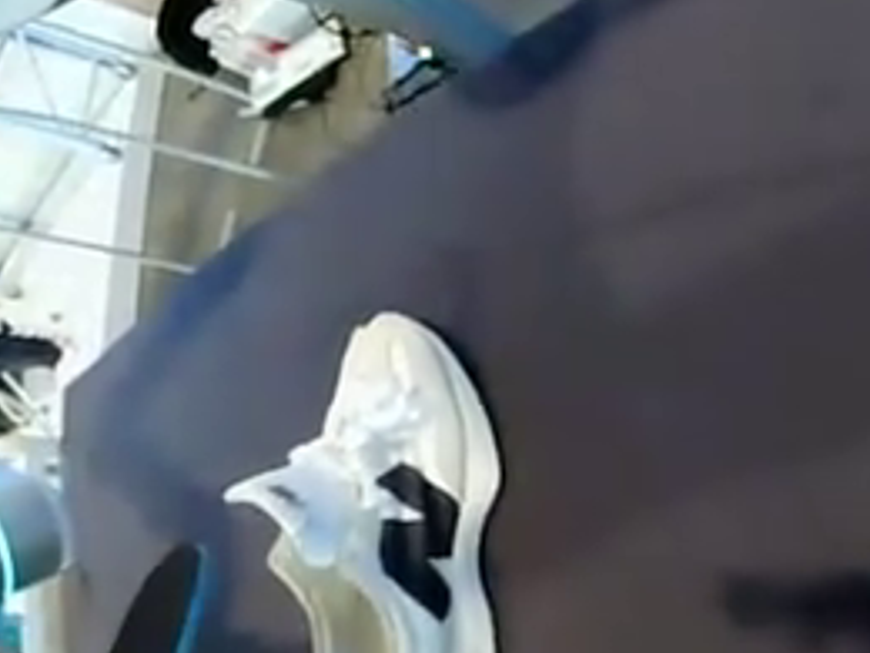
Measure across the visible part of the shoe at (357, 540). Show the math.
Real size ≈ 15.0 cm
Edge pixels: (273, 568), (496, 496)
Apparent size = √((496 - 273)² + (568 - 496)²) = 234 px
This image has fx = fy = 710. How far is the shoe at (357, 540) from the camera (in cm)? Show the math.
Depth = focal length · real size / apparent size = 710 · 15.0 / 234 = 45.5 cm
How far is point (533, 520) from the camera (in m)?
0.440
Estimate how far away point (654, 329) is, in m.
0.394
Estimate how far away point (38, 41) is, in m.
2.744
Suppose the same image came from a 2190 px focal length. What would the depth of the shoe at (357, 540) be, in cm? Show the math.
Depth = focal length · real size / apparent size = 2190 · 15.0 / 234 = 140.4 cm
